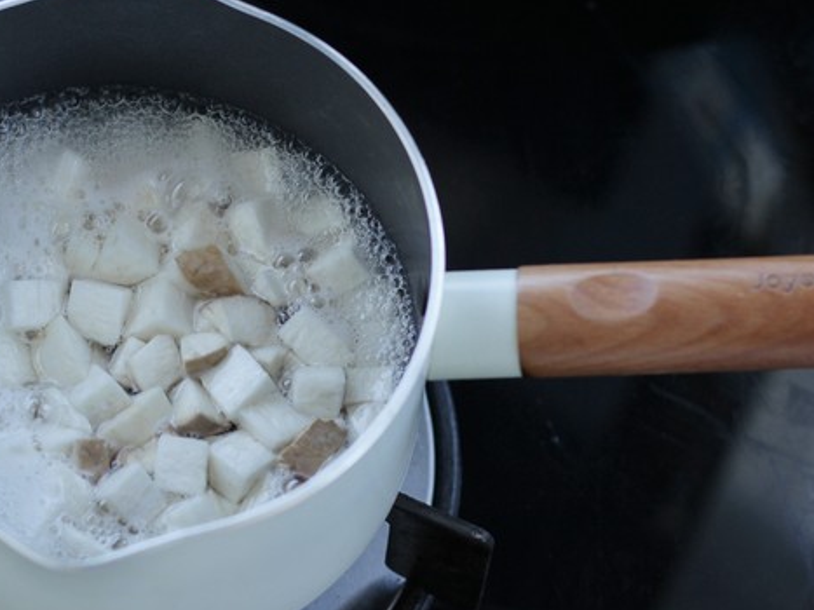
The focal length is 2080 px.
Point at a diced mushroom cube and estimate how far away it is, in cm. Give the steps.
Location: (239, 319)
Edge pixels: (197, 311), (276, 326)
Size in pixels = √((276 - 197)² + (326 - 311)²) = 80 px
Physical size ≈ 2.3 cm
Distance = focal length × physical size / size in pixels = 2080 × 2.3 / 80 = 59.8 cm
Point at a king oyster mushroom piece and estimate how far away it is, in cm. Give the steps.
Location: (312, 448)
Edge pixels: (288, 467), (340, 426)
Size in pixels = √((340 - 288)² + (467 - 426)²) = 66 px
Physical size ≈ 1.8 cm
Distance = focal length × physical size / size in pixels = 2080 × 1.8 / 66 = 56.7 cm
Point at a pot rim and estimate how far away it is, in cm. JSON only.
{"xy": [197, 530], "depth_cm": 48.3}
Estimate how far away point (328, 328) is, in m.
0.597
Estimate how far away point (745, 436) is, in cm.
66.1
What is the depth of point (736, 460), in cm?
65.7
